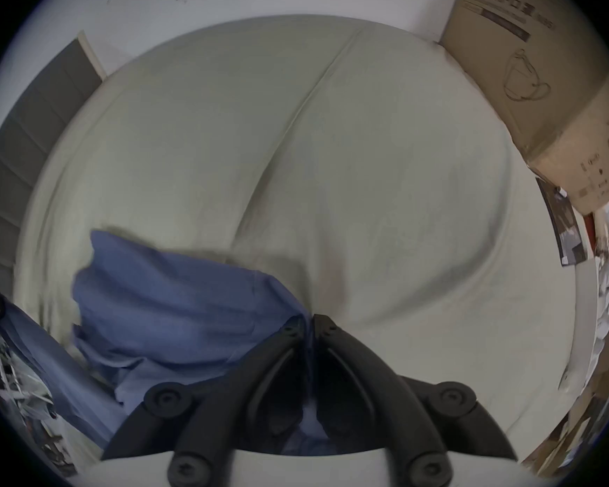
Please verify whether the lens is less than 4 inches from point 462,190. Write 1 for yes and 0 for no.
0
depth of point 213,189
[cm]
Roughly 15.3 centimetres.
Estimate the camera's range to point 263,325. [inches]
Roughly 5.1 inches.
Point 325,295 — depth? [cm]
Roughly 13.1 centimetres.
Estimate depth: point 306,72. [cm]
Roughly 20.1 centimetres.
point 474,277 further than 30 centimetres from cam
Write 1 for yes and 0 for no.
0
